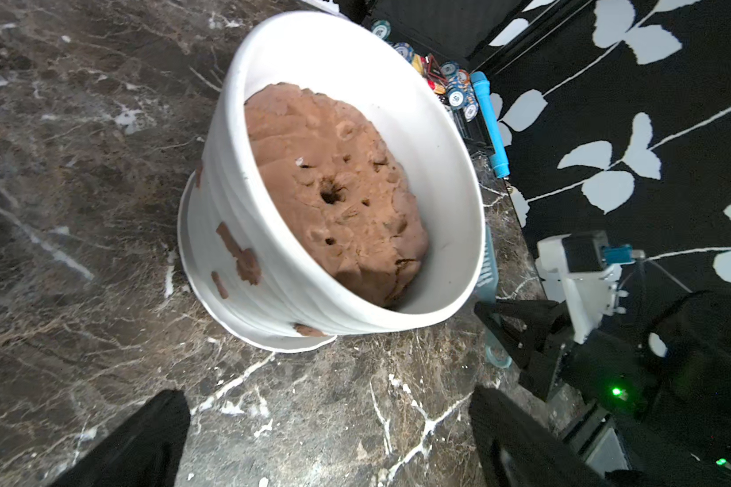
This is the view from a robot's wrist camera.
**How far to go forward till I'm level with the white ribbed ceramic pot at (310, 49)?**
7.5 in

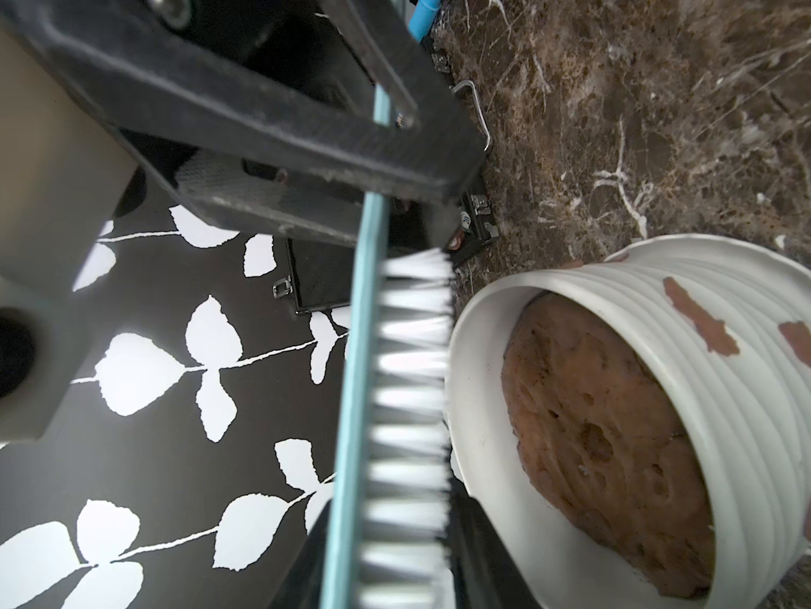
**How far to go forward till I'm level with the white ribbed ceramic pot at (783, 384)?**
2.6 in

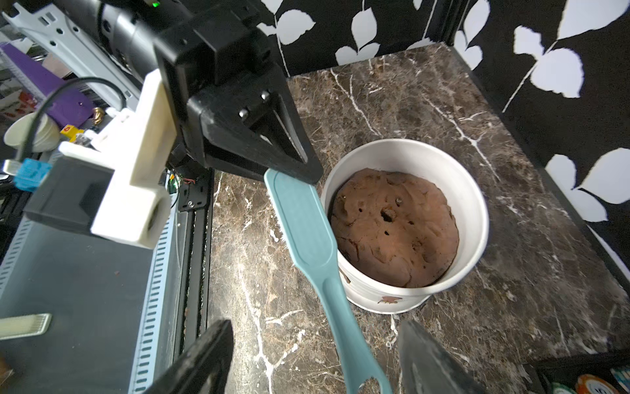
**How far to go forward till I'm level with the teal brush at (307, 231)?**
2.5 in

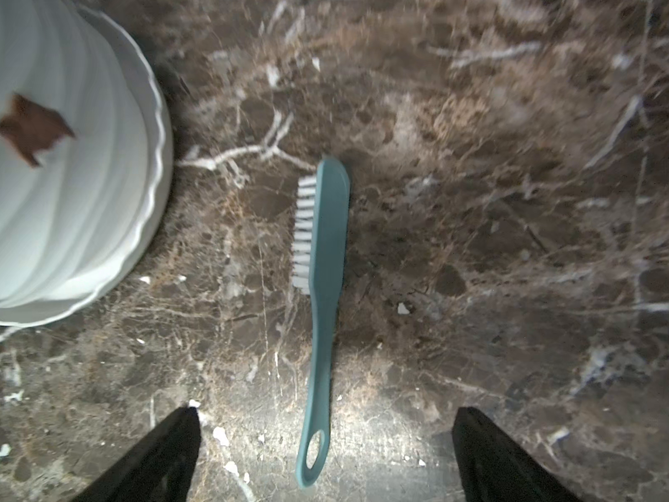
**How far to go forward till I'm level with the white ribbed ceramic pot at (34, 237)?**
2.5 in

